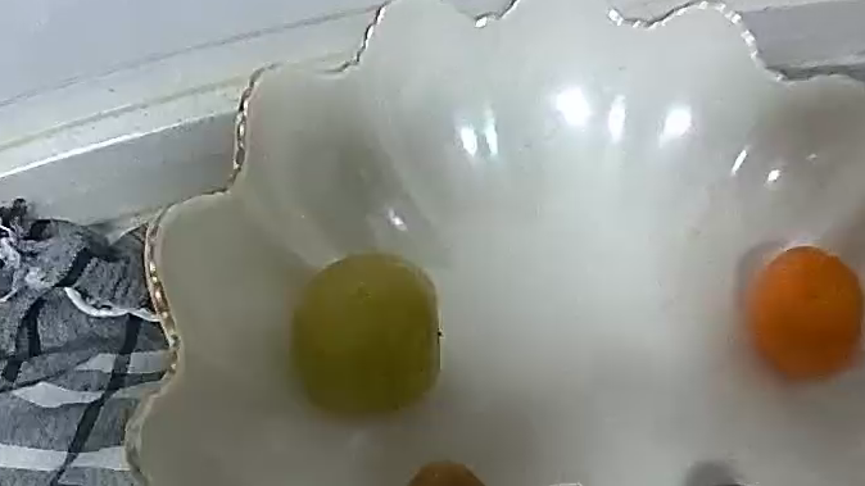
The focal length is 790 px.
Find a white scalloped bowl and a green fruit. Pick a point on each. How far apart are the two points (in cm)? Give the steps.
White scalloped bowl: pixel (584, 175), depth ≈ 28.6 cm
Green fruit: pixel (363, 331), depth ≈ 22.4 cm
Gap in the image plane ≈ 10.5 cm
Depth gap = 28.6 − 22.4 = 6.2 cm
Distance = √(gap in the image plane² + depth gap²) = √(10.5² + 6.2²) = 12.2 cm
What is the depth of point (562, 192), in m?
0.29
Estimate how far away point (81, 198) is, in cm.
29.0
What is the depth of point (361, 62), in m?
0.26
